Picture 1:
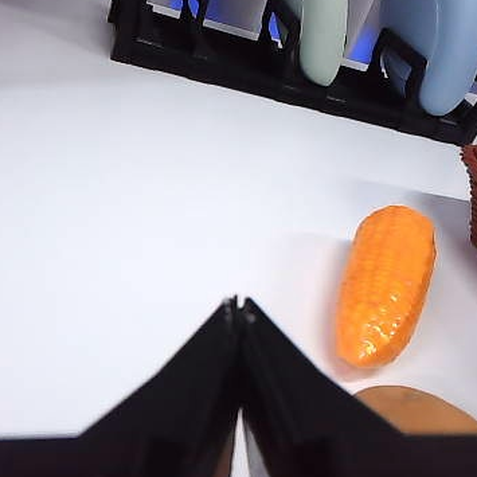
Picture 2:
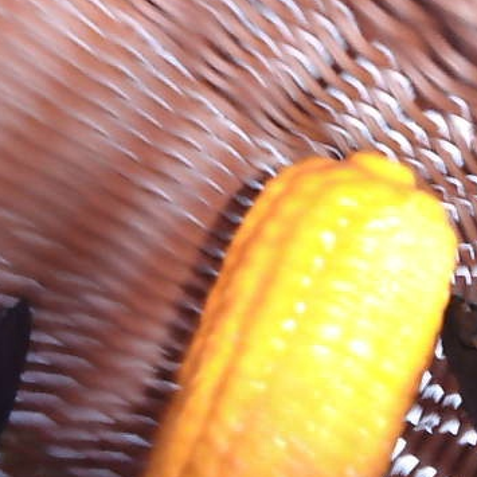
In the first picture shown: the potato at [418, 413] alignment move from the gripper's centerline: 6.3 centimetres right and 7.4 centimetres down
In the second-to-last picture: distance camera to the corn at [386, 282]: 30.6 centimetres
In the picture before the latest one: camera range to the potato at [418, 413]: 21.3 centimetres
